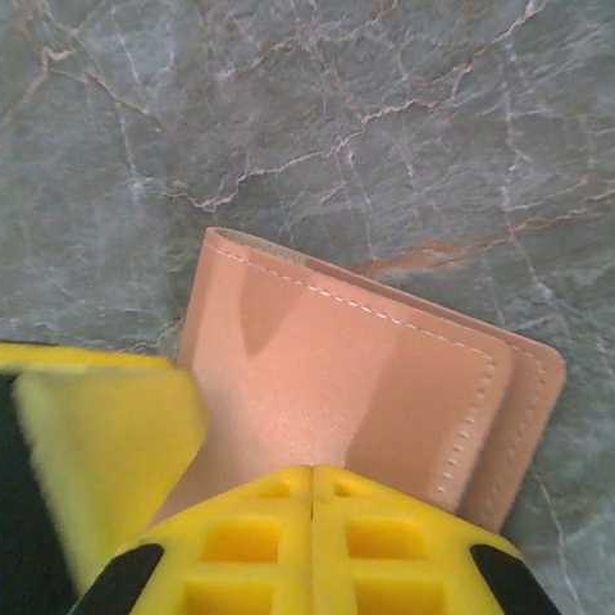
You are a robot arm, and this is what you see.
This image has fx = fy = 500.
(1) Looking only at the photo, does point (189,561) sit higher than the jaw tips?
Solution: no
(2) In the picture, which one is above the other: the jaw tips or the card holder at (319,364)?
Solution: the card holder at (319,364)
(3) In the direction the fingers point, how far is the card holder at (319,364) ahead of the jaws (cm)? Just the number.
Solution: 1.6
